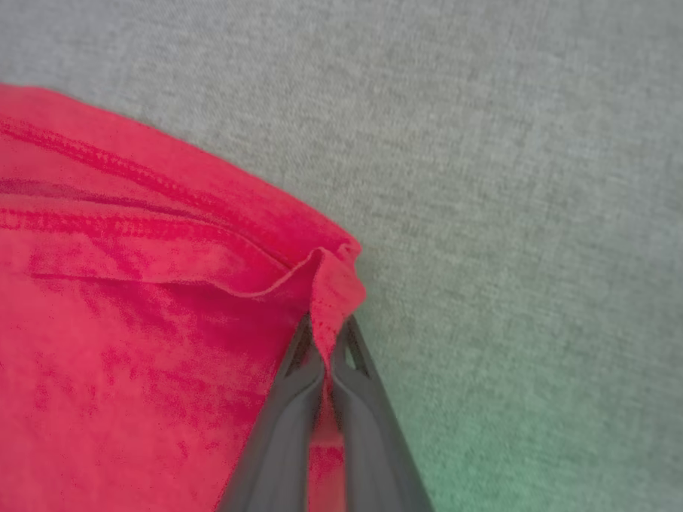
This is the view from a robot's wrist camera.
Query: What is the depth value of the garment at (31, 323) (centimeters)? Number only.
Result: 11.0
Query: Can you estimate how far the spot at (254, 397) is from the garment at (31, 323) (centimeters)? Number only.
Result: 7.4
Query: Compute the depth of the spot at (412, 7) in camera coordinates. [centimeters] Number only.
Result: 12.2
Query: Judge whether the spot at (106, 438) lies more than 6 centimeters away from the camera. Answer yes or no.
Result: yes
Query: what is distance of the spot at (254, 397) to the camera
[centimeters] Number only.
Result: 10.6
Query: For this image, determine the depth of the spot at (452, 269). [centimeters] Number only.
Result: 11.1
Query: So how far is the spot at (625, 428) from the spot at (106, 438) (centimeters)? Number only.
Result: 15.1
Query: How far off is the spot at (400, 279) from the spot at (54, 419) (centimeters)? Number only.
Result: 11.2
